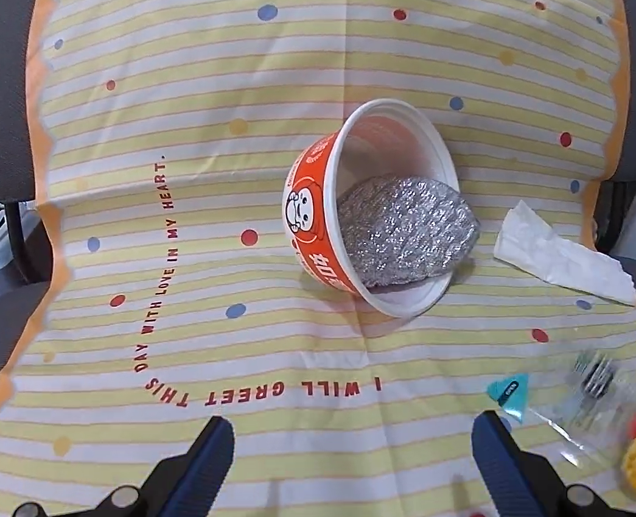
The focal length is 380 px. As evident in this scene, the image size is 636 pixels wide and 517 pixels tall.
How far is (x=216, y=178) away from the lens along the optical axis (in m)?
0.305

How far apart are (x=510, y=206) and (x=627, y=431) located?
23.9 centimetres

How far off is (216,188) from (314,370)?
0.182 m

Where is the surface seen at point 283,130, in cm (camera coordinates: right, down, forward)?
(-2.8, -10.2, 28.5)

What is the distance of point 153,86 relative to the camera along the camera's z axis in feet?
0.870

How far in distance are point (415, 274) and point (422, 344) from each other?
0.058 meters

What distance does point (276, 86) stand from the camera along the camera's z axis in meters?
0.265

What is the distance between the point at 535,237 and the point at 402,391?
0.774 ft

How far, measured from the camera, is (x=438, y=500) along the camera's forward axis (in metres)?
0.141

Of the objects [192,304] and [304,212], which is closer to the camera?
[304,212]

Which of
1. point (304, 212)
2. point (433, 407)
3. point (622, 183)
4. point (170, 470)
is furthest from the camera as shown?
point (622, 183)

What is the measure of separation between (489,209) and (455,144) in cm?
8.2

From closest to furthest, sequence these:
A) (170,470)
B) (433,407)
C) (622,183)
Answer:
(170,470) → (433,407) → (622,183)

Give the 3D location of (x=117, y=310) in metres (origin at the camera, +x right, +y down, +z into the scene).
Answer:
(-0.167, 0.036, 0.276)

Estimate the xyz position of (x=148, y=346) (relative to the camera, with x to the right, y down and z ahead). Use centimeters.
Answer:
(-12.0, 5.7, 23.8)

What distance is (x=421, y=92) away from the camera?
0.872ft

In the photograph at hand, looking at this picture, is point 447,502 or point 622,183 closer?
point 447,502

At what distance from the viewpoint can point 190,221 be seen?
0.330 m

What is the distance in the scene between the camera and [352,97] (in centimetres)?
26.8

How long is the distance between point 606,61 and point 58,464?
55.5 centimetres

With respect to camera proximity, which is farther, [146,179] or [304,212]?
[146,179]

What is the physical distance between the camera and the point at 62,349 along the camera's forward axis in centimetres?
24.0

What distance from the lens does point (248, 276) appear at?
0.970ft
